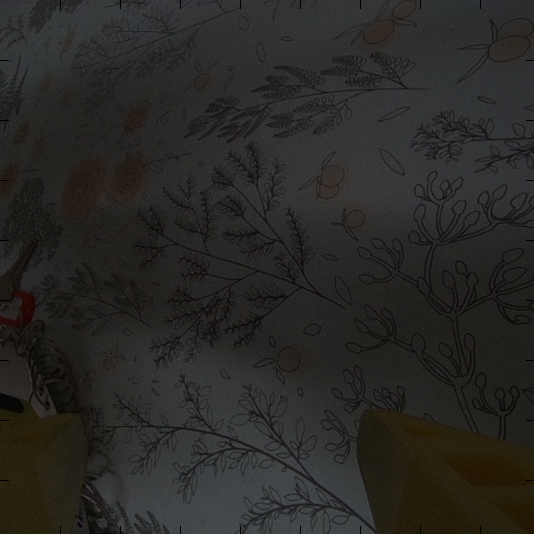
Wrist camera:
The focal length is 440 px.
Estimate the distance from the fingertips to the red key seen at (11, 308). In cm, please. Approx. 22.3 centimetres
